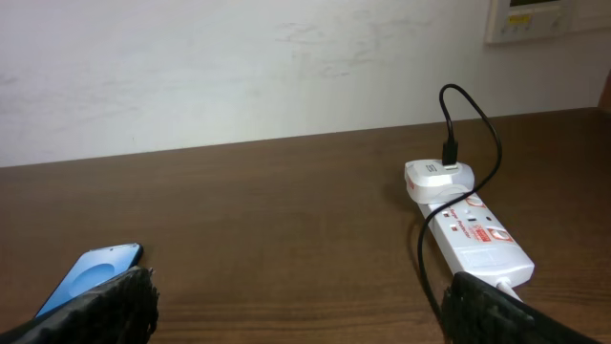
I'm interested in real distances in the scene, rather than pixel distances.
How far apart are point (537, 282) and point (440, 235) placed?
8.8 cm

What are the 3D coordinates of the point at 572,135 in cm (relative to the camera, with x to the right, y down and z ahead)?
(44.9, -6.0, 51.2)

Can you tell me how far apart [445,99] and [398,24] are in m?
0.173

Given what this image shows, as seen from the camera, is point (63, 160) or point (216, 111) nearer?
point (216, 111)

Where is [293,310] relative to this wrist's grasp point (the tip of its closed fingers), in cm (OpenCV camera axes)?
(-0.8, 9.1, 18.6)

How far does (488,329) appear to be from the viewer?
0.248ft

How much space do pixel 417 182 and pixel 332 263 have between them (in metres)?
0.131

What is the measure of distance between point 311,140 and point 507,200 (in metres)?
0.339

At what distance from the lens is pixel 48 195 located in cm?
52.7

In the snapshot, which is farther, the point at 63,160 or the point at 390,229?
the point at 63,160

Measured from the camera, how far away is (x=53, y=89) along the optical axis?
22.92 inches

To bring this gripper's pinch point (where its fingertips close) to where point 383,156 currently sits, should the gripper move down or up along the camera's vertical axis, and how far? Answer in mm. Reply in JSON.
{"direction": "up", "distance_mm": 60}

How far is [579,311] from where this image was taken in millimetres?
250

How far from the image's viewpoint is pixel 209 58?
558 mm

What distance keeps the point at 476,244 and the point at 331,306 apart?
14.8 centimetres

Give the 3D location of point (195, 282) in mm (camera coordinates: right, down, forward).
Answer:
(-112, 116, 323)

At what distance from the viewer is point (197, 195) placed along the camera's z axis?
47.6cm

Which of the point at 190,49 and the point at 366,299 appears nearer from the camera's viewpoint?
the point at 366,299

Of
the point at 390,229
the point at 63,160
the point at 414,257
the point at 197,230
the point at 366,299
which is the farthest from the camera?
the point at 63,160

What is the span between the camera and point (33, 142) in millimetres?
635

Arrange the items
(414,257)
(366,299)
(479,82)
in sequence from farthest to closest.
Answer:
1. (479,82)
2. (414,257)
3. (366,299)

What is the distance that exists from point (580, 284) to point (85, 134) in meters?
0.795

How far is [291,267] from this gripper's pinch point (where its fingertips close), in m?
0.241

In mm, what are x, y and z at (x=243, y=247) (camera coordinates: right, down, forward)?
(-69, 88, 362)

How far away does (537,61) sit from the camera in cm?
56.4

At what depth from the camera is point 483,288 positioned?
79mm

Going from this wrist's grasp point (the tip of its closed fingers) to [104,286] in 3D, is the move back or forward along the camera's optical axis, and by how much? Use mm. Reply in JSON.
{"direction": "back", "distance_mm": 18}
